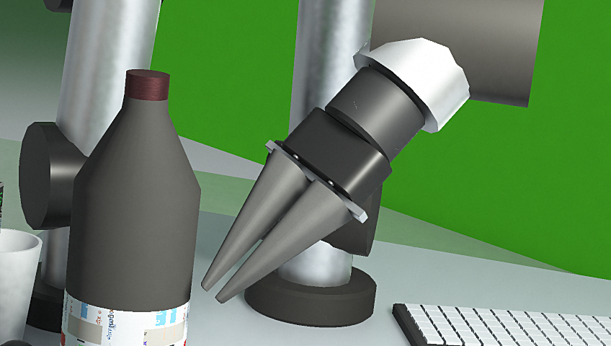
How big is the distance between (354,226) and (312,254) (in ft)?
0.18

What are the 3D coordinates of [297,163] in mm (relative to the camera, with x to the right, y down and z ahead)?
(-6, -6, 1014)

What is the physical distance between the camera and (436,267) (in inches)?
68.13

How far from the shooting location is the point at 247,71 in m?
6.11

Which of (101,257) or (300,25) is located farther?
(300,25)

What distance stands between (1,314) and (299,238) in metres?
0.42

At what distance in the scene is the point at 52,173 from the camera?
1326 millimetres

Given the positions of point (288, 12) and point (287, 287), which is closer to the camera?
point (287, 287)

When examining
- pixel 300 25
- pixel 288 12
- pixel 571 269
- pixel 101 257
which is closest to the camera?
pixel 101 257

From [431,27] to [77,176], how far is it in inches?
10.34

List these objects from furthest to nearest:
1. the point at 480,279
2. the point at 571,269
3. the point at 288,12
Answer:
the point at 288,12 > the point at 571,269 > the point at 480,279

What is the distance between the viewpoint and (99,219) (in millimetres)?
971

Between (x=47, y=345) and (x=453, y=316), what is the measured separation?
42.3 centimetres

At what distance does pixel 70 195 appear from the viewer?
1.34m

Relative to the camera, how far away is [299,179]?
100.4cm

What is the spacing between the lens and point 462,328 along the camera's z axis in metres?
1.47

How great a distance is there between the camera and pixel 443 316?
1.50m

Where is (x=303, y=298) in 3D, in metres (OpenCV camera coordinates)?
(-0.002, 0.125, 1.457)

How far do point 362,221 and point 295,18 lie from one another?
194.63 inches

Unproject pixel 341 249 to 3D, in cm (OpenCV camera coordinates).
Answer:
(3.6, 7.8, 148.4)

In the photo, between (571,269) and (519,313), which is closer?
(519,313)

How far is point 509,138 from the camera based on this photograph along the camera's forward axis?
5173 millimetres

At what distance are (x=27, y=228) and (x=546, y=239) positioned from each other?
1792 mm
